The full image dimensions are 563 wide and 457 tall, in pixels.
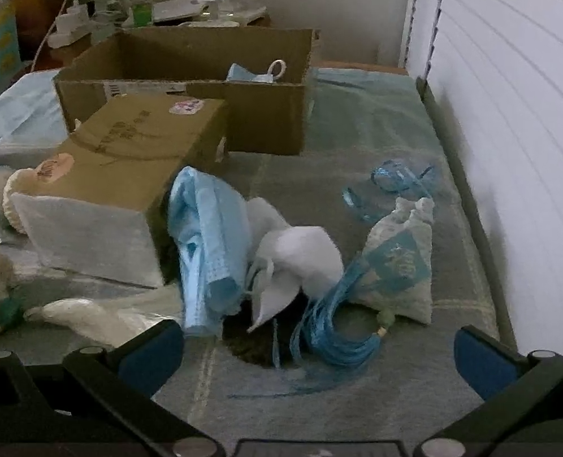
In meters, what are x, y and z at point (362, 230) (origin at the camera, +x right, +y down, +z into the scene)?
(0.051, 0.001, 0.263)

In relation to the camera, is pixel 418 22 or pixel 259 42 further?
pixel 418 22

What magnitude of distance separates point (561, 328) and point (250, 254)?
6.08 inches

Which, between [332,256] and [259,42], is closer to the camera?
[332,256]

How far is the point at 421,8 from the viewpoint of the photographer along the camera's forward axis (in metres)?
0.741

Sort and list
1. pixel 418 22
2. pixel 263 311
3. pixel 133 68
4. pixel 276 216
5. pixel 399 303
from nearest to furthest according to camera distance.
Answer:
pixel 263 311 → pixel 399 303 → pixel 276 216 → pixel 133 68 → pixel 418 22

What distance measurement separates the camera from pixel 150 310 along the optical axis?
0.710ft

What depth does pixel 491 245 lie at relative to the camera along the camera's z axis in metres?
0.264

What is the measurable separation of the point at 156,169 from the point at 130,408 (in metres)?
0.172

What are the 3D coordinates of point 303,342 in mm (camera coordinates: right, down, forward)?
(10, 55, 198)

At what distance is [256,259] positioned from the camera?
195 millimetres

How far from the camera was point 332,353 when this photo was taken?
0.187 metres

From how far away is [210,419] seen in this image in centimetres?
17.7

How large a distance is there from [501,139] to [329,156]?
0.133m

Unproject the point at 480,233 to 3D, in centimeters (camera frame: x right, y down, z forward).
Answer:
(14.2, 0.3, 28.0)

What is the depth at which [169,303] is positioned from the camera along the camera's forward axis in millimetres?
222

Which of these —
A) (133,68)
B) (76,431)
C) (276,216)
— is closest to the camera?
(76,431)

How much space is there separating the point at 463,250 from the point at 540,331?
0.266ft

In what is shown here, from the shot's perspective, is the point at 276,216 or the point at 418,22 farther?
the point at 418,22

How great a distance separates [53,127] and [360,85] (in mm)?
340

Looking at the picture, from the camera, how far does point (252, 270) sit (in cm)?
19.2

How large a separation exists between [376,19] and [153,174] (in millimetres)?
899

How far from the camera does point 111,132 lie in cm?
25.1
